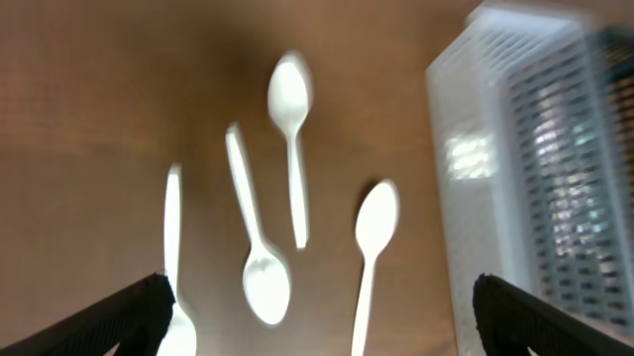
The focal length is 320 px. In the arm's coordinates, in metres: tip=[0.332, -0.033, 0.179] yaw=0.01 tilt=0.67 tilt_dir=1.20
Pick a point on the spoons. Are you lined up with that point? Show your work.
Spoons: at (264, 285)
Where the gripper would land if lowered straight down: (255, 252)
Error right in the picture ≈ 0.009 m
Error up in the picture ≈ -0.027 m
Picture right, in the arm's axes = (cos(yaw), sin(yaw)) = (cos(0.01), sin(0.01)) = (1.000, 0.010)
Picture up, in the arm's axes = (-sin(yaw), cos(yaw)) = (-0.010, 1.000)
Move = error right × picture right + error up × picture up = 0.009 × (1.000, 0.010) + (-0.027) × (-0.010, 1.000) = (0.009, -0.027) m
Target = tip + move = (0.332, -0.033) + (0.009, -0.027) = (0.341, -0.060) m
Distance to move = √(0.009² + (-0.027)²) = 0.028 m
Lined up (within 0.02 m)? 0.028 ≥ 0.02, so no
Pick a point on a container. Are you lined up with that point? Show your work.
Container: at (515, 148)
Where the gripper would land if lowered straight down: (255, 252)
Error right in the picture ≈ 0.287 m
Error up in the picture ≈ 0.112 m
Picture right, in the arm's axes = (cos(yaw), sin(yaw)) = (cos(0.01), sin(0.01)) = (1.000, 0.010)
Picture up, in the arm's axes = (-sin(yaw), cos(yaw)) = (-0.010, 1.000)
Move = error right × picture right + error up × picture up = 0.287 × (1.000, 0.010) + 0.112 × (-0.010, 1.000) = (0.286, 0.115) m
Target = tip + move = (0.332, -0.033) + (0.286, 0.115) = (0.618, 0.082) m
Distance to move = √(0.286² + 0.115²) = 0.308 m
Lined up (within 0.02 m)? 0.308 ≥ 0.02, so no
